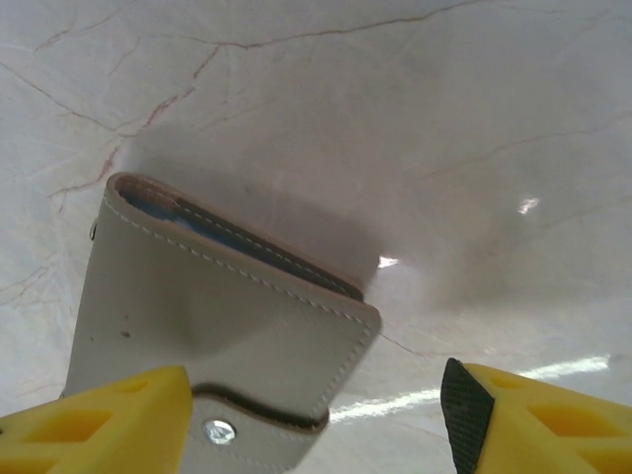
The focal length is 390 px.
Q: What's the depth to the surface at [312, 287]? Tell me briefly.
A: 94 mm or so.
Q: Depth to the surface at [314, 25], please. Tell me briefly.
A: I'd say 84 mm.
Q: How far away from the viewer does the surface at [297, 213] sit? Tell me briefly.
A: About 103 mm from the camera.
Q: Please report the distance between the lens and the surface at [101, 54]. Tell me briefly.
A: I'd estimate 93 mm.
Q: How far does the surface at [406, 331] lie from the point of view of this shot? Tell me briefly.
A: 114 mm or so.
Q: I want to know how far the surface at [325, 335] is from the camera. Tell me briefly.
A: Around 97 mm.
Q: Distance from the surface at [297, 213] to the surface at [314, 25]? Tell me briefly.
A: ~44 mm
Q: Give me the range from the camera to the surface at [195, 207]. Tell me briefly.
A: Depth: 104 mm.
